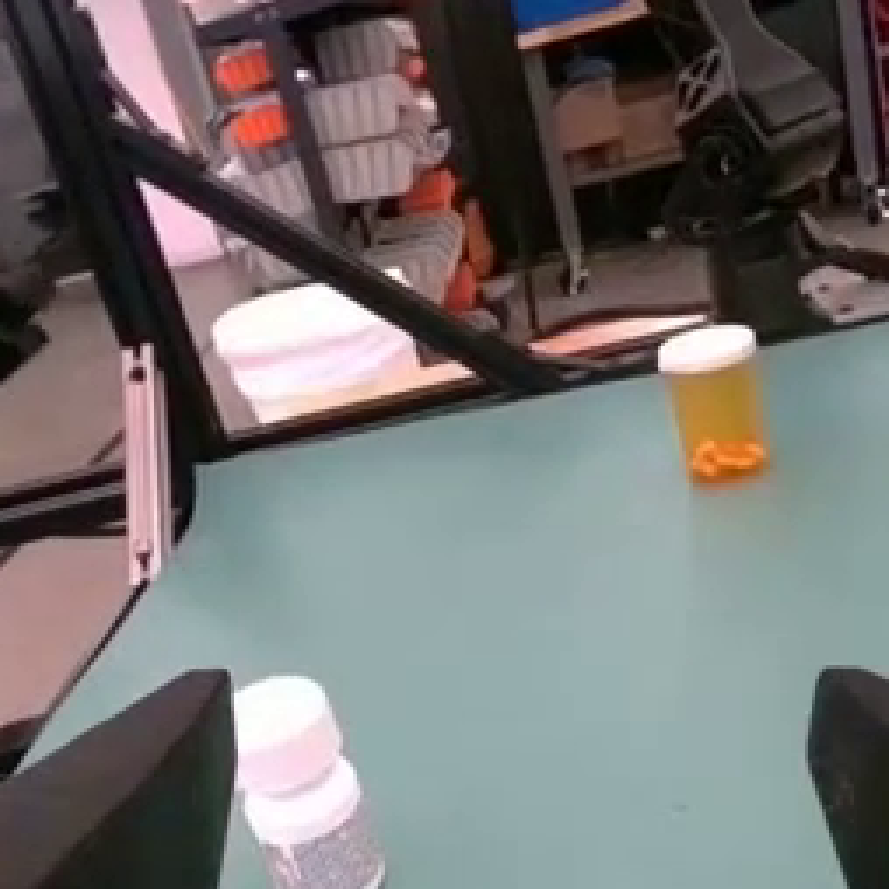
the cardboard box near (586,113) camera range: 3.603 meters.
